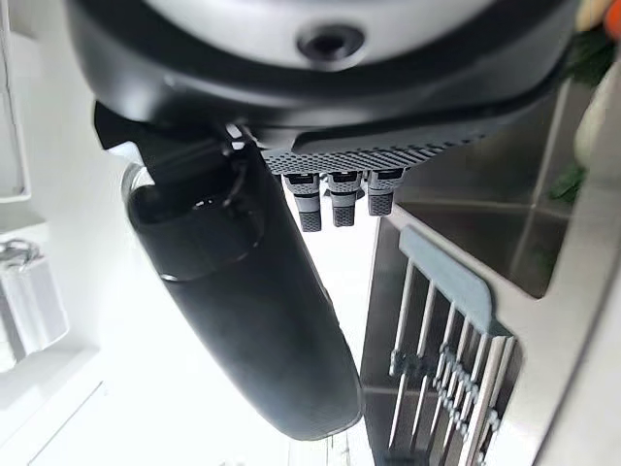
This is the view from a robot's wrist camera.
how far past the spot at pixel 309,381 is the spot at pixel 559,329, depth-wise
I need it in mm. Leave out the unit.
Answer:
62
Give me the depth of the spot at pixel 285,230. I need it in mm. Leave out the unit.
Answer:
60
I need to know: is the spot at pixel 265,335 nearer the camera than the spot at pixel 562,361 is?
Answer:
yes
How far is the spot at pixel 338,145 located from the spot at pixel 285,230? I need it in mm. Leave out the unit.
Answer:
21
The spot at pixel 338,145 and the spot at pixel 332,157: which of them is farther from the lens?
Answer:
spot at pixel 332,157
